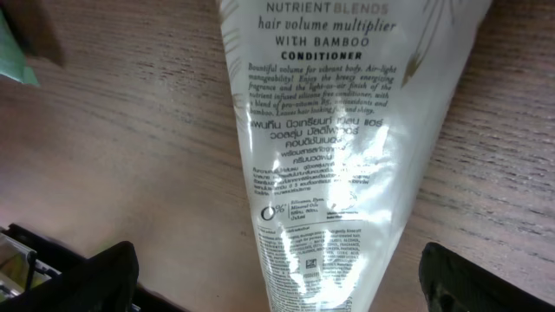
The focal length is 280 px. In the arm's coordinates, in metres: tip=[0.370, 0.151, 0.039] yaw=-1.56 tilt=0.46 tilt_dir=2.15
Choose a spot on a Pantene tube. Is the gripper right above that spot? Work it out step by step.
Pantene tube: at (345, 66)
Where the gripper would land: (278, 249)
Offset right in the image ≈ 0.011 m
Offset up in the image ≈ 0.062 m
Image right, in the arm's axes = (cos(yaw), sin(yaw)) = (cos(-1.56), sin(-1.56)) = (0.011, -1.000)
Image up, in the arm's axes = (-sin(yaw), cos(yaw)) = (1.000, 0.011)
Move = offset right × image right + offset up × image up = 0.011 × (0.011, -1.000) + 0.062 × (1.000, 0.011) = (0.062, -0.010) m
Target = tip + move = (0.370, 0.151) + (0.062, -0.010) = (0.432, 0.141) m
Length of the move = √(0.062² + (-0.010)²) = 0.063 m
Lined up (within 0.02 m)? 0.063 ≥ 0.02, so no
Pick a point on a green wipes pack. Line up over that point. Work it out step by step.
Green wipes pack: at (14, 68)
Where the gripper would land: (278, 249)
Offset right in the image ≈ -0.164 m
Offset up in the image ≈ 0.030 m
Image right, in the arm's axes = (cos(yaw), sin(yaw)) = (cos(-1.56), sin(-1.56)) = (0.011, -1.000)
Image up, in the arm's axes = (-sin(yaw), cos(yaw)) = (1.000, 0.011)
Move = offset right × image right + offset up × image up = -0.164 × (0.011, -1.000) + 0.030 × (1.000, 0.011) = (0.028, 0.164) m
Target = tip + move = (0.370, 0.151) + (0.028, 0.164) = (0.398, 0.315) m
Length of the move = √(0.028² + 0.164²) = 0.166 m
Lined up before the move (within 0.02 m)? 0.166 ≥ 0.02, so no
